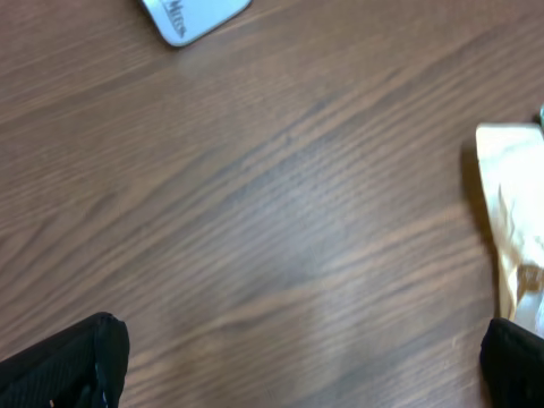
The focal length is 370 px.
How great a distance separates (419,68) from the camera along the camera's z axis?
0.30m

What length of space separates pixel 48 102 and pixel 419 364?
1.144 ft

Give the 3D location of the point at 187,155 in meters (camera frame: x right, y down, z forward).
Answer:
(-0.065, -0.038, 0.293)

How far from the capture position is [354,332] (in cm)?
25.5

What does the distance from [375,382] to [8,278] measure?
10.63 inches

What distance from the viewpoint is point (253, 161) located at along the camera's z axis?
11.40 inches

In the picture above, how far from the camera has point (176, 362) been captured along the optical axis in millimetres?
257

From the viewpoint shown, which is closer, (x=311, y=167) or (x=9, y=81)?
(x=311, y=167)

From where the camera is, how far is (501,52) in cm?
30.4

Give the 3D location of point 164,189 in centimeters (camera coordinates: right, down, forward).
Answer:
(-8.1, -1.1, 28.7)

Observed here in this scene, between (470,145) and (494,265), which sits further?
(470,145)

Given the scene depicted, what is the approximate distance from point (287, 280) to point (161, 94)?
181mm

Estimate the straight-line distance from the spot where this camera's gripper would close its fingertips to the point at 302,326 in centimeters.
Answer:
17.2

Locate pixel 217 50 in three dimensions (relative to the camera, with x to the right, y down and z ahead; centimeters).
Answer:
(-4.6, -13.0, 31.5)

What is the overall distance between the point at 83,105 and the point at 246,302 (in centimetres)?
20.5

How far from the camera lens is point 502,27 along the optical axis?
1.017ft

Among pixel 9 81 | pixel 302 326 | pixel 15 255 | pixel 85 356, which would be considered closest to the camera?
pixel 85 356

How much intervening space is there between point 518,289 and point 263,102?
0.23 m

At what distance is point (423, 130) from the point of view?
28.9 centimetres

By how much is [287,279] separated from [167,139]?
0.14 metres

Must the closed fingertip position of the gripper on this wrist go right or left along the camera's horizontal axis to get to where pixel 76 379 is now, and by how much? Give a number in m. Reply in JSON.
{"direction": "left", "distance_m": 0.049}

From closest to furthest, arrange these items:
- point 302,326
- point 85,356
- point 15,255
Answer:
point 85,356, point 302,326, point 15,255

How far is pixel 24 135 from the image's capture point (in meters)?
0.30

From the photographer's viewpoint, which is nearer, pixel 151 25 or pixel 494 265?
pixel 494 265

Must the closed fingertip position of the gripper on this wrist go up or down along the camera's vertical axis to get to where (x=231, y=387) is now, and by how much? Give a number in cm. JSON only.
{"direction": "down", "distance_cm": 9.0}

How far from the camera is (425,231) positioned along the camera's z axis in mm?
270

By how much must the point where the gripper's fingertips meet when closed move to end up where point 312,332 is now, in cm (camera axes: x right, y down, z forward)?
(2.2, 5.6, 16.2)
